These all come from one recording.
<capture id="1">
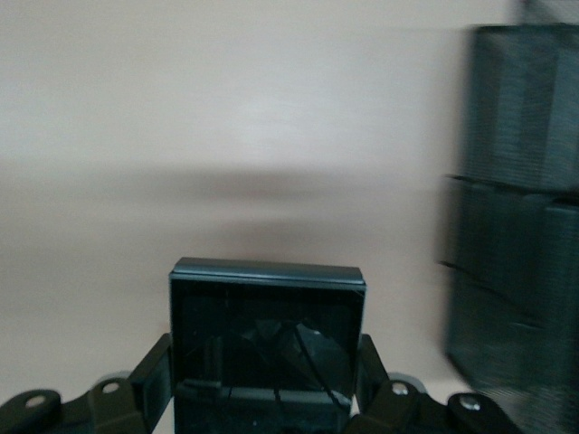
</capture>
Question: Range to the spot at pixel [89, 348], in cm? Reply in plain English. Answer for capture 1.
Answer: Estimated at 36.1 centimeters.

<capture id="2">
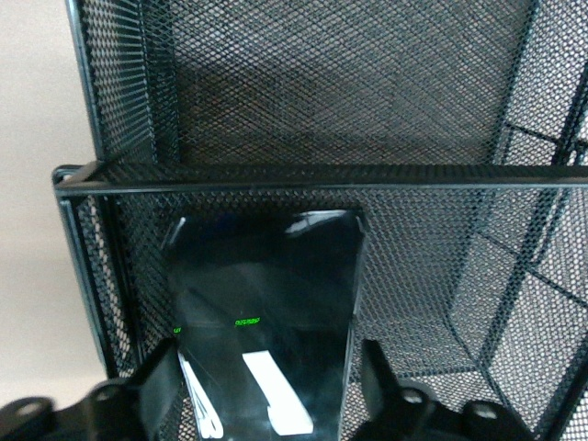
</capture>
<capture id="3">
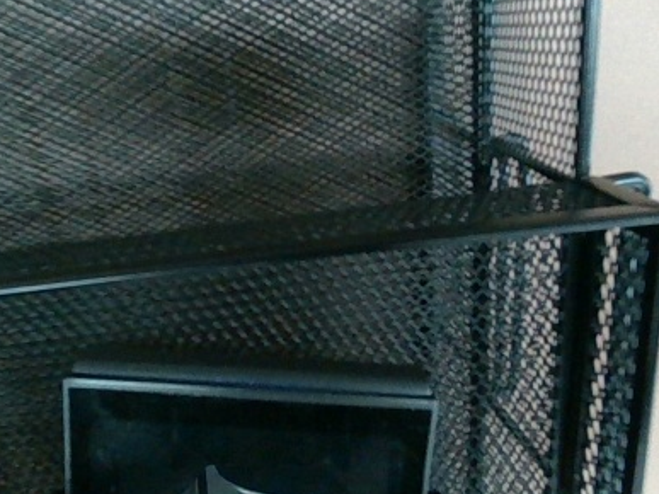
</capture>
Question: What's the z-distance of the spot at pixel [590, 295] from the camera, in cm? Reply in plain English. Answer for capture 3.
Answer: Approximately 14.7 centimeters.

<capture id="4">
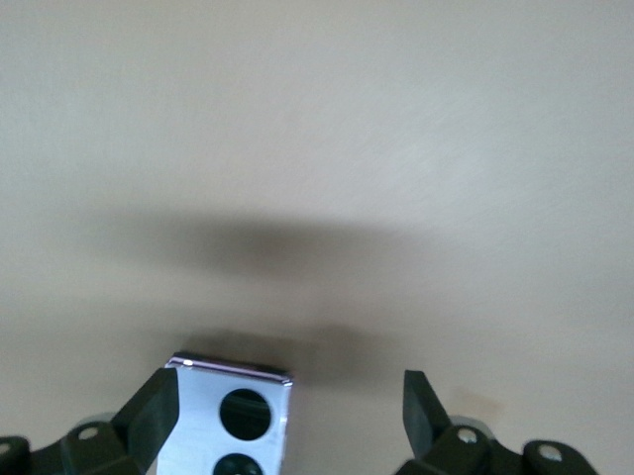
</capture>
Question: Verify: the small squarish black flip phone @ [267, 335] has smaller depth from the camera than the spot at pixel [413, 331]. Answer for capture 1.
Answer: Yes

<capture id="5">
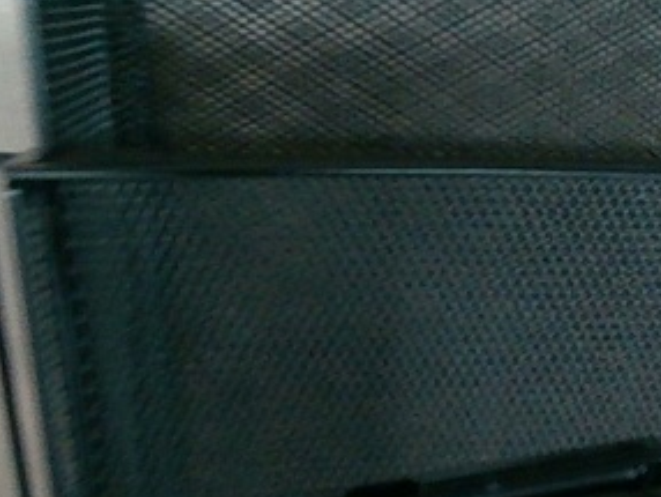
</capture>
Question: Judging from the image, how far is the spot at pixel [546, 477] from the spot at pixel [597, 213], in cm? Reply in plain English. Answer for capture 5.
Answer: 25.2 centimeters

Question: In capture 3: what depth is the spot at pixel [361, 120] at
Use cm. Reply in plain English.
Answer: Its depth is about 26.3 centimeters.

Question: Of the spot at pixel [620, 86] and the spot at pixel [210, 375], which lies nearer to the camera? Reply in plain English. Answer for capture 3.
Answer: Looks like the spot at pixel [210, 375].

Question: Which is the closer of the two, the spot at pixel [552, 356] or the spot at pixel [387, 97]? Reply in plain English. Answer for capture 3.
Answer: The spot at pixel [552, 356] is closer.

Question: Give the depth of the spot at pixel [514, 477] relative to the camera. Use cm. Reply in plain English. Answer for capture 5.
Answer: It's about 10.9 centimeters away.

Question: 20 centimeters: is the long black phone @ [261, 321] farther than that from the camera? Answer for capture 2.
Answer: No

